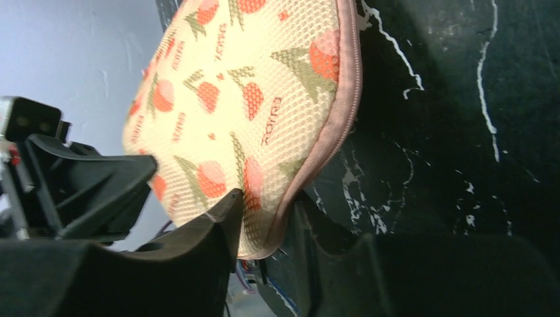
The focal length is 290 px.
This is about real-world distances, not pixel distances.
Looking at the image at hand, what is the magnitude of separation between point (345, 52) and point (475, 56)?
4.4cm

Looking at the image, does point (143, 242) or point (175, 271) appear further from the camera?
point (143, 242)

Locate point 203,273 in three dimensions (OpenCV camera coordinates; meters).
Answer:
(-0.018, 0.026, 0.066)

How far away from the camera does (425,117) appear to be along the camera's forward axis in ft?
0.392

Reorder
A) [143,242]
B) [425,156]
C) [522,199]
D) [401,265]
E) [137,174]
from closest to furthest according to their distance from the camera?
[401,265] → [522,199] → [425,156] → [137,174] → [143,242]

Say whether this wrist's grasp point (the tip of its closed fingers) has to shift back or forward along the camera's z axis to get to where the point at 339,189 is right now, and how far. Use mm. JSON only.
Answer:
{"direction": "forward", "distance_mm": 39}

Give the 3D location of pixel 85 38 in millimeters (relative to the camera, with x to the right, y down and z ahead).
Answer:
(-407, -256, 590)

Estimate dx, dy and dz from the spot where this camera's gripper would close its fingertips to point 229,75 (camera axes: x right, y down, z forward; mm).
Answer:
(-21, -66, 11)

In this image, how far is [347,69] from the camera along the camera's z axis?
111mm

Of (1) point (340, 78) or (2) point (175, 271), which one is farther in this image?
(1) point (340, 78)

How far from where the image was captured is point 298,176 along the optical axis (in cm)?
12.2

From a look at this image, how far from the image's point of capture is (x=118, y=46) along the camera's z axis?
618mm

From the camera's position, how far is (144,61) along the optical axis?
0.643 metres

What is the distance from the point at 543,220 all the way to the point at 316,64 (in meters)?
0.096

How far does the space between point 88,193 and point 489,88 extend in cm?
25.2

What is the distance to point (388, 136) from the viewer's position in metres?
0.140

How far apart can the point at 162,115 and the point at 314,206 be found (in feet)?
0.471

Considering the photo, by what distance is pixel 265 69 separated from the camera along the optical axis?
5.53 inches

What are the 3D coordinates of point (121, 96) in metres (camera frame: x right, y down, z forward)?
(-0.353, -0.146, 0.633)

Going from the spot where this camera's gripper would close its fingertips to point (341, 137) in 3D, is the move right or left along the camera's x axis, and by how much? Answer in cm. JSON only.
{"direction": "right", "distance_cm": 3.3}

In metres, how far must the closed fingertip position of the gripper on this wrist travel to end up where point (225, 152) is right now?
0.033

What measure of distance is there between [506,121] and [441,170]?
32 millimetres

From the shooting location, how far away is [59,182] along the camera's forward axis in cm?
22.3

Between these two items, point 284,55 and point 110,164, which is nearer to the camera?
point 284,55

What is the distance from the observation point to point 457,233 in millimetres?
120

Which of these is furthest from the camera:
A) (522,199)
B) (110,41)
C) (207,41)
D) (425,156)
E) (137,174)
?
(110,41)

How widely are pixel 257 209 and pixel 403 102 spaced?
8.3cm
